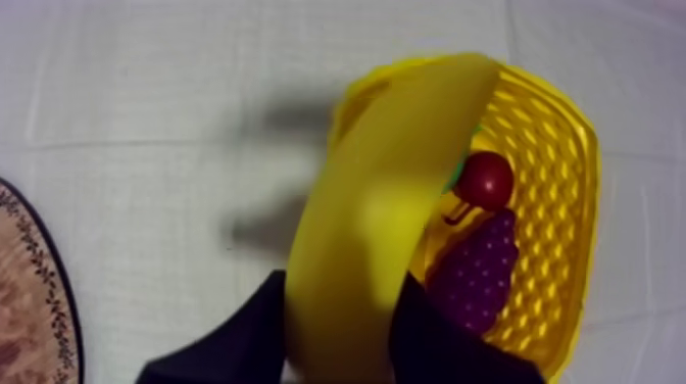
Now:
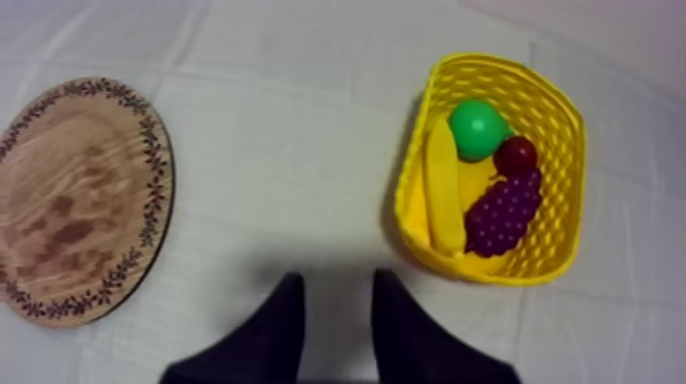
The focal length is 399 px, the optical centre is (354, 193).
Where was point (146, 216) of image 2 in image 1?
[56, 335]
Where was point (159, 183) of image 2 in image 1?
[55, 298]
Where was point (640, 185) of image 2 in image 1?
[663, 162]
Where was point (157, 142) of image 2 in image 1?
[39, 248]
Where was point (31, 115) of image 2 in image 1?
out of view
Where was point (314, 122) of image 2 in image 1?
[201, 179]
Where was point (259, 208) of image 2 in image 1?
[165, 309]
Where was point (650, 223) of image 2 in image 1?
[674, 210]
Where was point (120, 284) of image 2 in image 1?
out of view
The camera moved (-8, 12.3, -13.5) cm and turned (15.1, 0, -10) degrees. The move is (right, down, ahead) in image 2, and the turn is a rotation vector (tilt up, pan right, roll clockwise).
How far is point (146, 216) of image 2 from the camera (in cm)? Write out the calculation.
In image 1: (56, 335)
Lens distortion: too large to triangulate
Depth ≈ 36.9 cm
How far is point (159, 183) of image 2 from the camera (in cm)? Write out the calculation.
In image 1: (55, 298)
Lens distortion: too large to triangulate
Depth ≈ 37.9 cm
